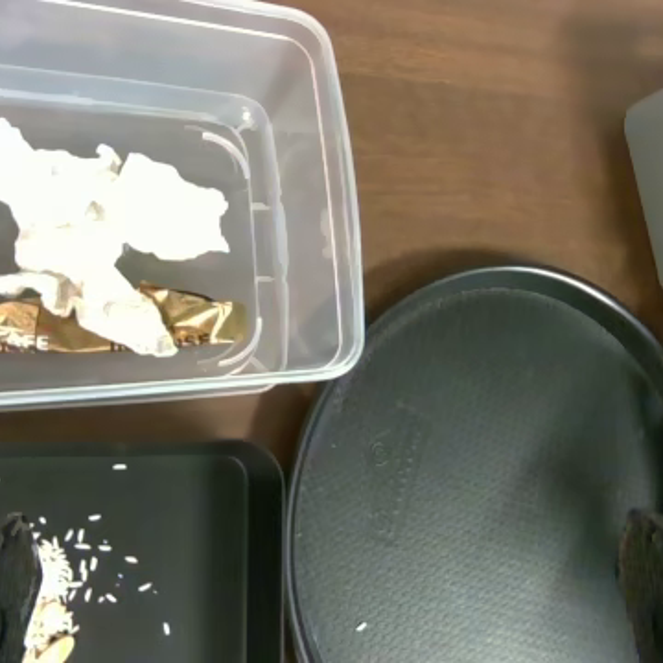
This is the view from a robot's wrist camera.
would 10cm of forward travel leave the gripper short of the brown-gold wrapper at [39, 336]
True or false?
True.
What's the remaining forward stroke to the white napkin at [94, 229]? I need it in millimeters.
Something like 234mm.
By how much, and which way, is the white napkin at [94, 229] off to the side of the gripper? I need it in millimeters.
Roughly 125mm left.
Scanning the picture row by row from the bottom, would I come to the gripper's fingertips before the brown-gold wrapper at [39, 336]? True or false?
True.
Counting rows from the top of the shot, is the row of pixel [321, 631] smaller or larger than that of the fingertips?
The row number is larger for pixel [321, 631].
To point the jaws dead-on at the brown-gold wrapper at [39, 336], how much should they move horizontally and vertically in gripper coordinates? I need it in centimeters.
It's 15cm left and 6cm down.
